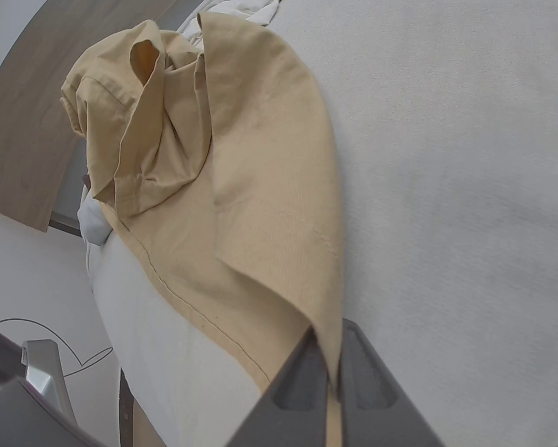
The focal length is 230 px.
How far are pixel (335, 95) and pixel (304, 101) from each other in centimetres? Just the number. 2.6
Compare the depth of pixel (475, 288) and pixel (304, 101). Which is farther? pixel (304, 101)
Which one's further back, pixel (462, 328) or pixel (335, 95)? pixel (335, 95)
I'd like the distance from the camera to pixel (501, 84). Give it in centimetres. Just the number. 7.0
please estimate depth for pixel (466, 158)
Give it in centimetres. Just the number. 8.0
